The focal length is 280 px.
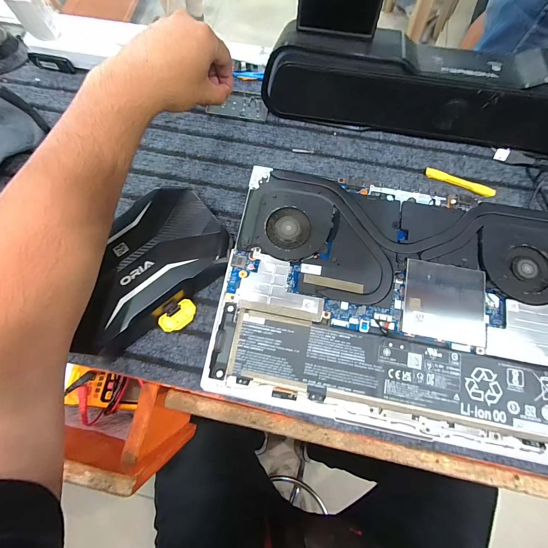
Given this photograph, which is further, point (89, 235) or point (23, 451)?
point (89, 235)

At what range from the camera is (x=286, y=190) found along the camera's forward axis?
31.5 cm

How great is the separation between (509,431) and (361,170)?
304 mm

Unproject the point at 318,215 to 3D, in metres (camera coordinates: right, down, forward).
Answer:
(0.049, -0.065, 0.306)

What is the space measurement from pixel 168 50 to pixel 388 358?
1.122 feet

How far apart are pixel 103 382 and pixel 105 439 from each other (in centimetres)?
7.9

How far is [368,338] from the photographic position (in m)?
0.27

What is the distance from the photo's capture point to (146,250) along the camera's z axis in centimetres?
27.3

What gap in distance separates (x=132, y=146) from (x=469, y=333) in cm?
35.4

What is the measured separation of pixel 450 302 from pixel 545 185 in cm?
20.6

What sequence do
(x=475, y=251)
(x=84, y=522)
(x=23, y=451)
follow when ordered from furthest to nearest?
(x=84, y=522), (x=475, y=251), (x=23, y=451)

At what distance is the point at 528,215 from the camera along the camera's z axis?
0.30 meters

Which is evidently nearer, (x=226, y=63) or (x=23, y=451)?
(x=23, y=451)

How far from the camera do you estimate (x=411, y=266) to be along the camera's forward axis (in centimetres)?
28.7

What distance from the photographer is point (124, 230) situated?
0.898 feet

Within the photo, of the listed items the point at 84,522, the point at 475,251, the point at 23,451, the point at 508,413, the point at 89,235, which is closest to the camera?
the point at 23,451

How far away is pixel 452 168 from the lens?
0.34 m

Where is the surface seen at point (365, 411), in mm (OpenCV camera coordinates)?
(86, 129, 263)

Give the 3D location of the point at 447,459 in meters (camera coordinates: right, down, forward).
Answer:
(0.165, 0.176, 0.265)

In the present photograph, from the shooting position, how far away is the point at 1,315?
169 mm

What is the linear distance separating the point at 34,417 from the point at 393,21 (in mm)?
2163

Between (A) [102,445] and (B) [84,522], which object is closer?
(A) [102,445]

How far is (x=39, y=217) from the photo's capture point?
0.18m
